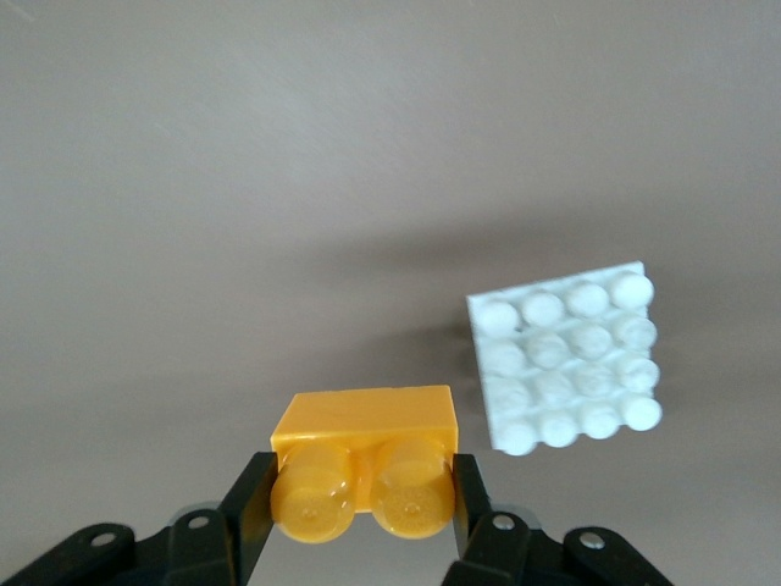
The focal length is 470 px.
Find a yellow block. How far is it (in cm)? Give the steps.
Position in the image: (361, 451)
Opposite edges: (279, 468), (451, 460)
Span in the image = √((451 − 279)² + (468 − 460)²) = 172 px
Actual span ≈ 5.4 cm
Distance from the camera = focal length × actual span / span in the image = 470 × 5.4 / 172 = 14.8 cm
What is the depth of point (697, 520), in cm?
40.0
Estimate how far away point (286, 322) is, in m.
0.348
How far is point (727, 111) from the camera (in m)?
0.315
